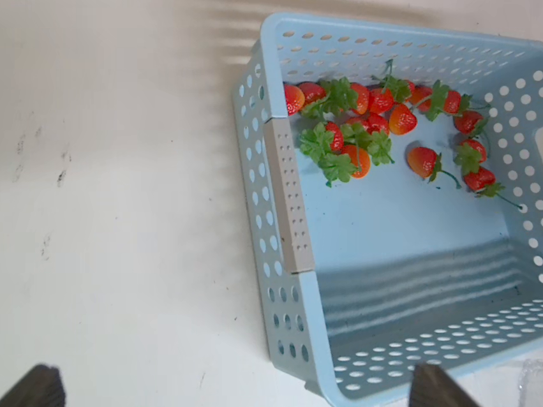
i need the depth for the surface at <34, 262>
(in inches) 9.6 in from the camera.
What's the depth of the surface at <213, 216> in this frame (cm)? The camera is 30.1 cm from the surface at <213, 216>.
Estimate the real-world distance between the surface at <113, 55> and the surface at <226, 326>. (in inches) It's about 7.5 in.
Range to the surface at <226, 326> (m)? The camera is 0.292 m from the surface at <226, 326>.
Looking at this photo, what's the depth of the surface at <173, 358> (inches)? The camera is 10.8 in from the surface at <173, 358>.
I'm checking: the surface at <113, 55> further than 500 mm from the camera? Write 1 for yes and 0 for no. 0
